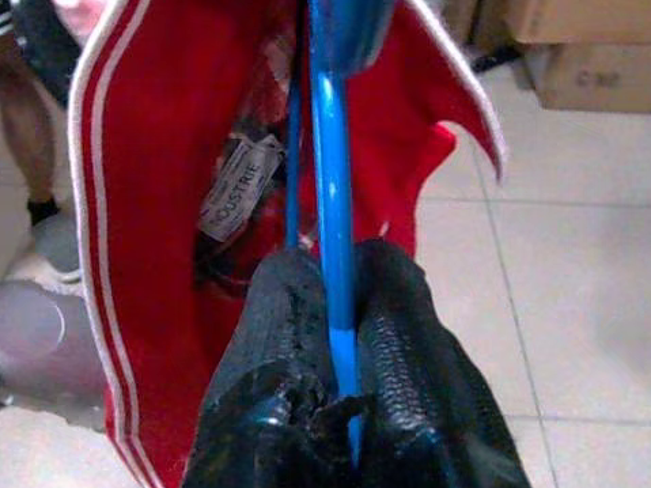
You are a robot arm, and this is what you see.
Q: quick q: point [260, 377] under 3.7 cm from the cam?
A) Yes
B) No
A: B
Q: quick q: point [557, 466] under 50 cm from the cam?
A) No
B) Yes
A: A
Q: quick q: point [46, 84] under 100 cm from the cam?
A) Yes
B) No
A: A
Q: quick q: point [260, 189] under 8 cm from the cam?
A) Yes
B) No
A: B
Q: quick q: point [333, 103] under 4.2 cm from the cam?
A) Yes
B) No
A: B
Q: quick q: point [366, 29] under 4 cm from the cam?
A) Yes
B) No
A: B
